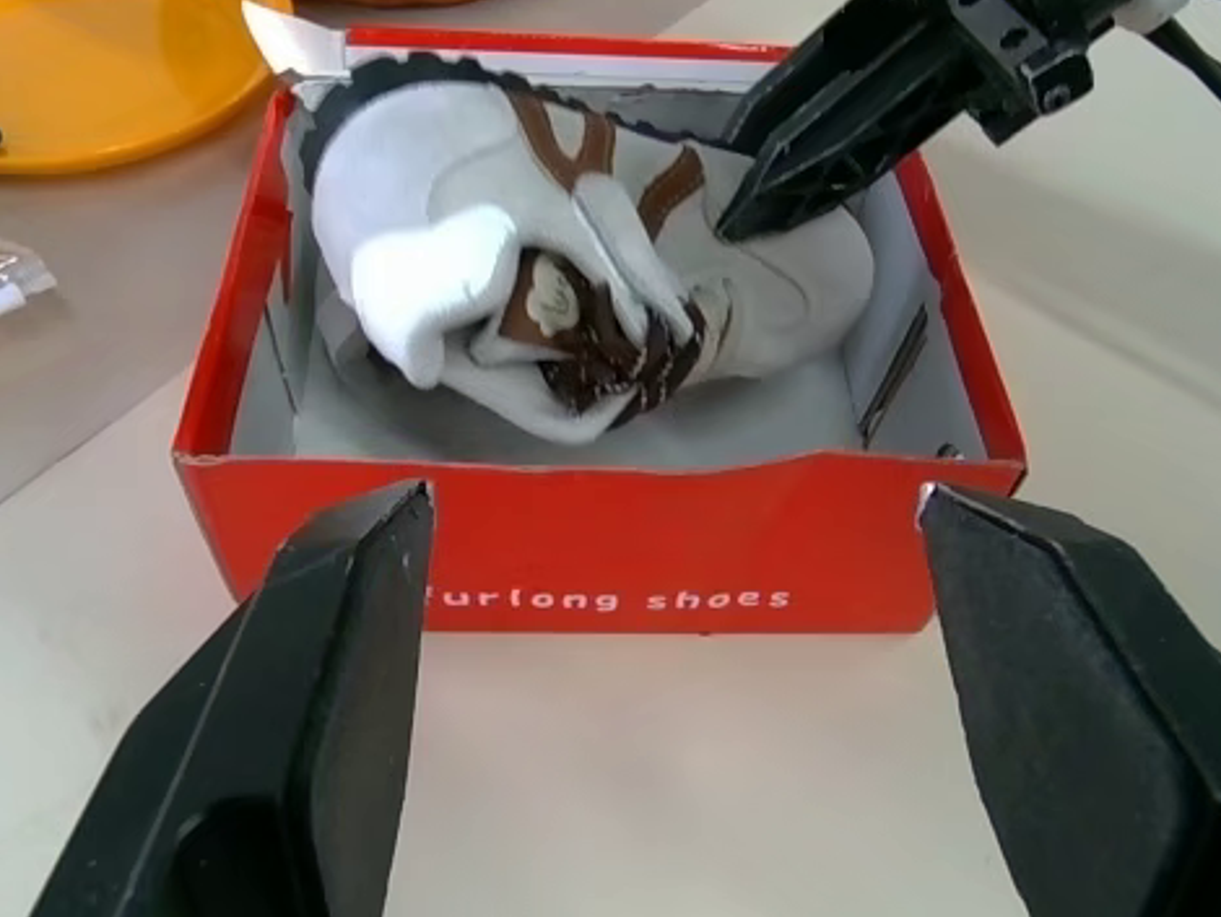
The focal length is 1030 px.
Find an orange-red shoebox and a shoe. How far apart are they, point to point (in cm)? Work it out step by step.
Orange-red shoebox: pixel (754, 515), depth ≈ 23.4 cm
Shoe: pixel (523, 250), depth ≈ 24.0 cm
Gap across the image ≈ 8.2 cm
Depth gap = 24.0 − 23.4 = 0.6 cm
Distance = √(gap across the image² + depth gap²) = √(8.2² + 0.6²) = 8.2 cm
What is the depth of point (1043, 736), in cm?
7.7
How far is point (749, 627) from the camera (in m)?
0.269
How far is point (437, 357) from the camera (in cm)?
24.0
